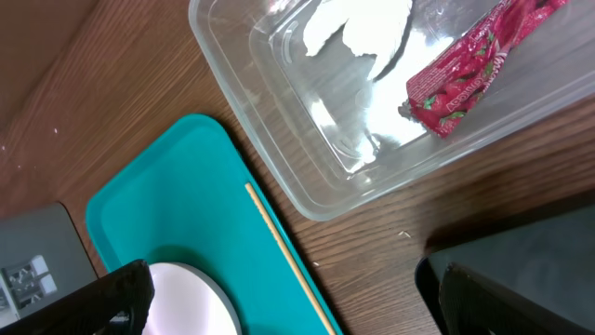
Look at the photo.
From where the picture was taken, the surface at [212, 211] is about 36.8 centimeters away.
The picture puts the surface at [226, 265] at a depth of 37.2 centimeters.
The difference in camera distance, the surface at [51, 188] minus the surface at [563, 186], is 27.2 centimeters.
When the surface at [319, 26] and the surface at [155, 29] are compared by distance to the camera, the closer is the surface at [319, 26].
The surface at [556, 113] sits 22.5 centimeters from the camera.
